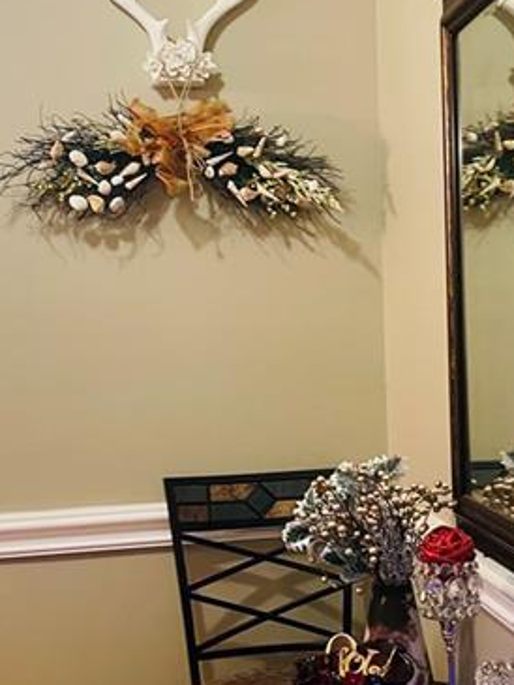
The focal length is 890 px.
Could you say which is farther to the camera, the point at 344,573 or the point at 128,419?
the point at 128,419

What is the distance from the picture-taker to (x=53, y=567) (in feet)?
6.57

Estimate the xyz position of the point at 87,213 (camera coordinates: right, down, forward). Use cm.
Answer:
(-38, -29, 200)

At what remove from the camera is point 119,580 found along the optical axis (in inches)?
79.9

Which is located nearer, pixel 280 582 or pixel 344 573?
pixel 344 573

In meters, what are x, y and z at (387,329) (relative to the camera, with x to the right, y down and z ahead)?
(0.31, -0.03, 2.10)

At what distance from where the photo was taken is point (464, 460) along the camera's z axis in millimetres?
1589

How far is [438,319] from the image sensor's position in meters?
1.73

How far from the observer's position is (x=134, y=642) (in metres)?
2.03

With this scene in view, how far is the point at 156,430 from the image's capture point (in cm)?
204

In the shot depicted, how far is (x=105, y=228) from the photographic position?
2.01 meters

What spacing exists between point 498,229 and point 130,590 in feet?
3.88

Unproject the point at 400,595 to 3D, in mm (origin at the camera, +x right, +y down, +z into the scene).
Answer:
(228, 403, 1386)

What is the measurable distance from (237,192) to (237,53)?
0.32 m

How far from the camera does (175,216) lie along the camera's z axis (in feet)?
6.68

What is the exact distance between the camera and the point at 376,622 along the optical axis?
139 cm

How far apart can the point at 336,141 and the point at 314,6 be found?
0.31 m

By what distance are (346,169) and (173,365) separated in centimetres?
61

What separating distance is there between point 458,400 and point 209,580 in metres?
0.76

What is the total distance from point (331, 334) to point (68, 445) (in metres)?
0.66

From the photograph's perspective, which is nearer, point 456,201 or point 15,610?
point 456,201
